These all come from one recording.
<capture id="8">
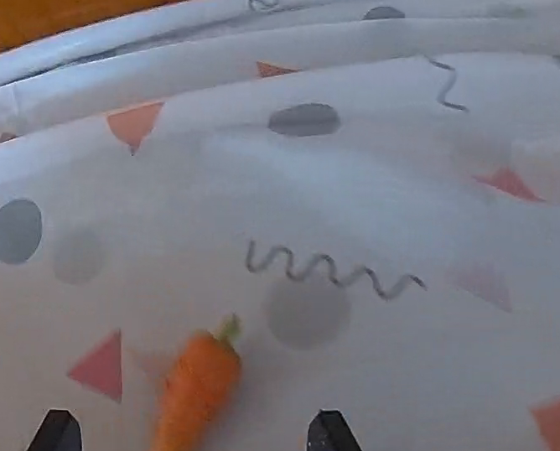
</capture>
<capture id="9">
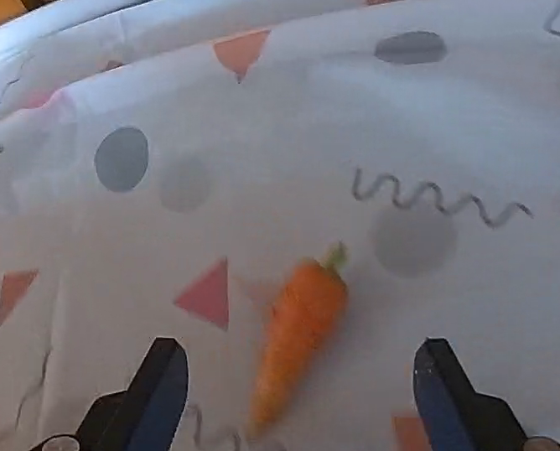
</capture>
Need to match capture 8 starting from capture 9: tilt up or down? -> Up
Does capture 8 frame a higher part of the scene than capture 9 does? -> Yes
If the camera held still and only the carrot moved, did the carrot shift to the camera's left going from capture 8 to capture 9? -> No
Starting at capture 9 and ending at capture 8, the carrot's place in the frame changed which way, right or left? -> Left
